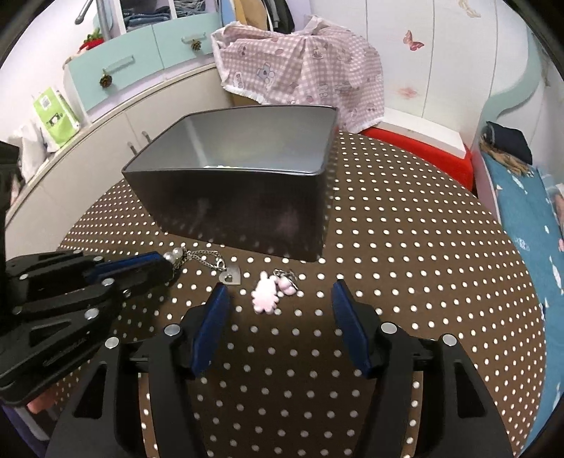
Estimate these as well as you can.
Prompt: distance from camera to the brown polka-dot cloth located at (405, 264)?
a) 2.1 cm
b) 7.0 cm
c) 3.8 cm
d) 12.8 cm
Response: d

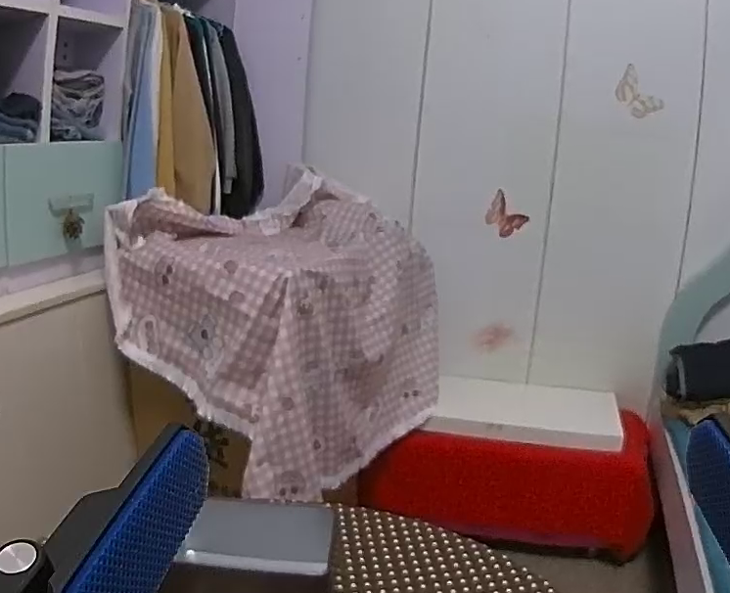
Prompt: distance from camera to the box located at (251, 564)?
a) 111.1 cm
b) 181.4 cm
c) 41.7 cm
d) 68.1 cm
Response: c

